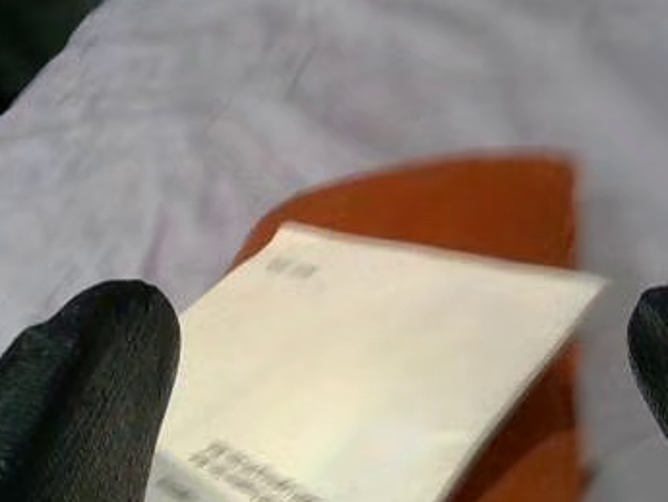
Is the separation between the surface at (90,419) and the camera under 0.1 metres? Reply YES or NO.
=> YES.
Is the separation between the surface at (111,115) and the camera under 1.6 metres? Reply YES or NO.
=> YES.
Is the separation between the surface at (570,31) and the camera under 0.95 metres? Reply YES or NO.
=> YES.
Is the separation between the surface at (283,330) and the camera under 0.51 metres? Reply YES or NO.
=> YES.
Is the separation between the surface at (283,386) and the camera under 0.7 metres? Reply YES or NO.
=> YES.
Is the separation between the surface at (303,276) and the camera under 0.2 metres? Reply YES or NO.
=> NO.
